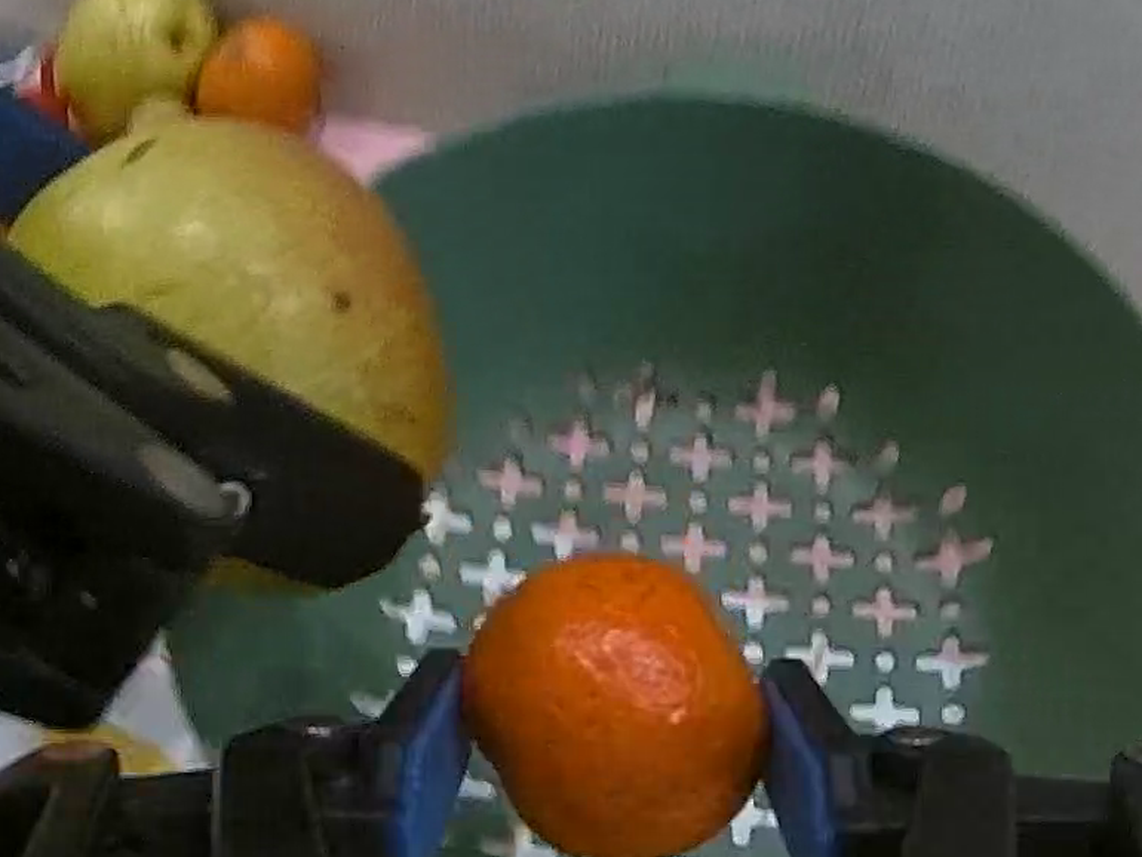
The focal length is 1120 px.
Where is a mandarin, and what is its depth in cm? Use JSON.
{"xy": [614, 703], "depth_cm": 12.1}
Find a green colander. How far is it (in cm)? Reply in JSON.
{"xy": [1124, 369], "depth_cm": 21.6}
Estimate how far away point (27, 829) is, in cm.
7.6
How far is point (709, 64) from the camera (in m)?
0.32
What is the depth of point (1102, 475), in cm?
22.3
